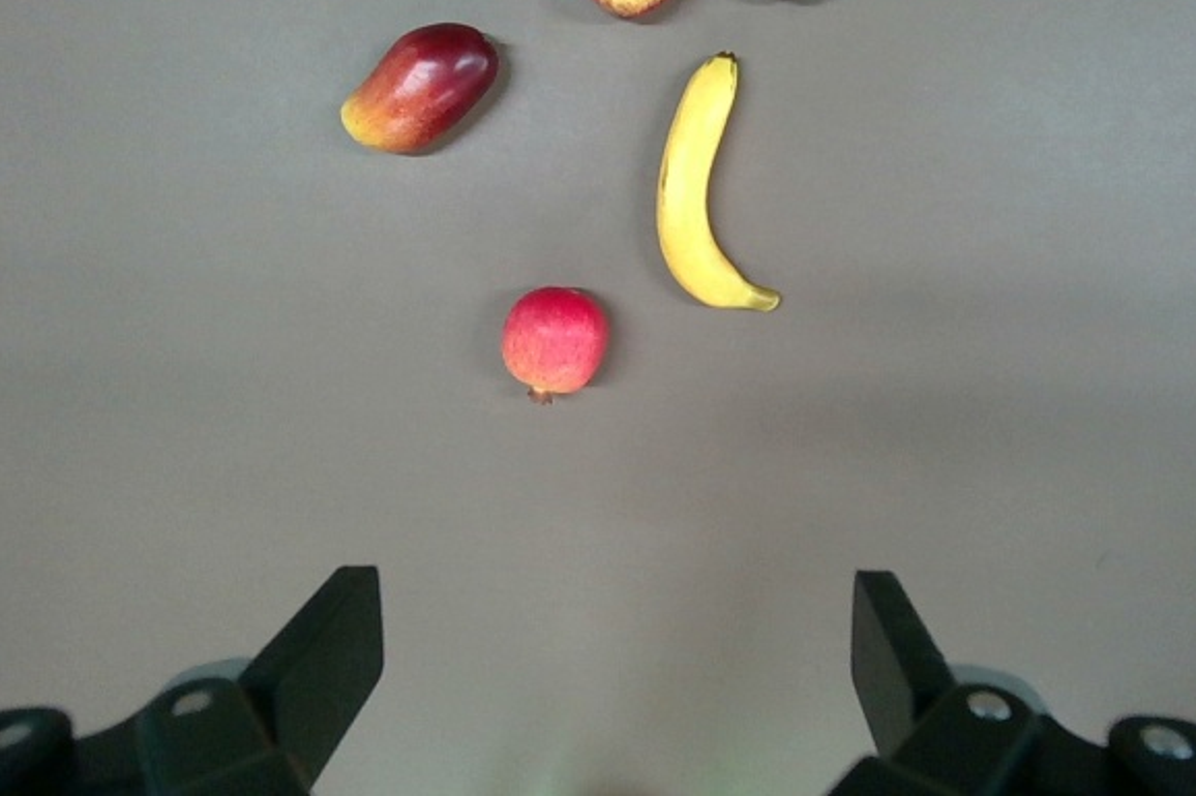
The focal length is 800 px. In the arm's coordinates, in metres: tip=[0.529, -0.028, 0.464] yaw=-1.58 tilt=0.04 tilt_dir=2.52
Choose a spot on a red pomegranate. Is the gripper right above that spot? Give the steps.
Red pomegranate: at (557, 342)
Going straight down, the gripper lands at: (669, 314)
Offset right in the picture ≈ -0.079 m
Offset up in the picture ≈ -0.011 m
Picture right, in the arm's axes = (cos(yaw), sin(yaw)) = (cos(-1.58), sin(-1.58)) = (-0.009, -1.000)
Picture up, in the arm's axes = (-sin(yaw), cos(yaw)) = (1.000, -0.009)
Move = offset right * picture right + offset up * picture up = -0.079 * (-0.009, -1.000) + (-0.011) * (1.000, -0.009) = (-0.010, 0.079) m
New position = tip + move = (0.529, -0.028) + (-0.010, 0.079) = (0.519, 0.051) m
Distance to move = sqrt((-0.010)^2 + 0.079^2) = 0.080 m
Lined up (within 0.02 m)? 0.080 >= 0.02, so no
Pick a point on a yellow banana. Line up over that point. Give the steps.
Yellow banana: at (698, 187)
Going straight down, the gripper lands at: (669, 314)
Offset right in the picture ≈ 0.023 m
Offset up in the picture ≈ 0.097 m
Picture right, in the arm's axes = (cos(yaw), sin(yaw)) = (cos(-1.58), sin(-1.58)) = (-0.009, -1.000)
Picture up, in the arm's axes = (-sin(yaw), cos(yaw)) = (1.000, -0.009)
Move = offset right * picture right + offset up * picture up = 0.023 * (-0.009, -1.000) + 0.097 * (1.000, -0.009) = (0.097, -0.024) m
New position = tip + move = (0.529, -0.028) + (0.097, -0.024) = (0.626, -0.052) m
Distance to move = sqrt(0.097^2 + (-0.024)^2) = 0.100 m
Lined up before moving (within 0.02 m)? 0.100 >= 0.02, so no
